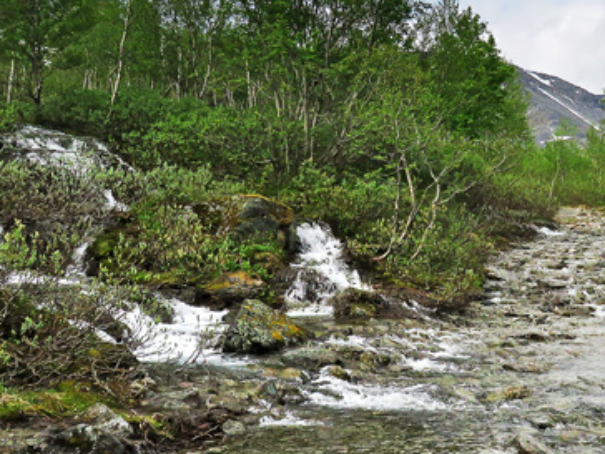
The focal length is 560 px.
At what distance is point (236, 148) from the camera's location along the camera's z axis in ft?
93.2

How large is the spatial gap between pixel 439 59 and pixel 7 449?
3724cm

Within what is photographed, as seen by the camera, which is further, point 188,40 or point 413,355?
point 188,40

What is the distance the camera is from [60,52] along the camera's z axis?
4181 centimetres

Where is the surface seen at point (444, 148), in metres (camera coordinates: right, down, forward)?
(6.02, -3.29, 22.84)

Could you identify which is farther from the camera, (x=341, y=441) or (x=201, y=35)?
(x=201, y=35)

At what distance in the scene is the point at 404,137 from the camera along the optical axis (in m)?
21.8

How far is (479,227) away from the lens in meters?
31.0

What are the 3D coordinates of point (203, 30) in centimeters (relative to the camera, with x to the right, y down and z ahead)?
(-701, -1478, 4395)

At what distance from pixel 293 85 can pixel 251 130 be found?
4.87m

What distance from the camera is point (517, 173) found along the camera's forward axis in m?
45.4

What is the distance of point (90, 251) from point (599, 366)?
47.7 ft

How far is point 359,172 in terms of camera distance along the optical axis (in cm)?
3056

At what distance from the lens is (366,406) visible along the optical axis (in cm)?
1030

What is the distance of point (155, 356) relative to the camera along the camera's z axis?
493 inches

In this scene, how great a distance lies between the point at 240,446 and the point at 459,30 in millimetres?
37685

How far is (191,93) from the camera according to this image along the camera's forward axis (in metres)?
51.1

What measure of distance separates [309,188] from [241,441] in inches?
650

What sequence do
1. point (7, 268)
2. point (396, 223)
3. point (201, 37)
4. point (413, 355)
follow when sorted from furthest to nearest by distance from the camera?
point (201, 37)
point (396, 223)
point (413, 355)
point (7, 268)

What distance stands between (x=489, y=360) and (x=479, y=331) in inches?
129

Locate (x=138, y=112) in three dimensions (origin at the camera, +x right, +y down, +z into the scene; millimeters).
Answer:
(-8536, -6271, 32384)

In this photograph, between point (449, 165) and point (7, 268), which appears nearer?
point (7, 268)

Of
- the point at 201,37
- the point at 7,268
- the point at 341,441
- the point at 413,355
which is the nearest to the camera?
the point at 341,441
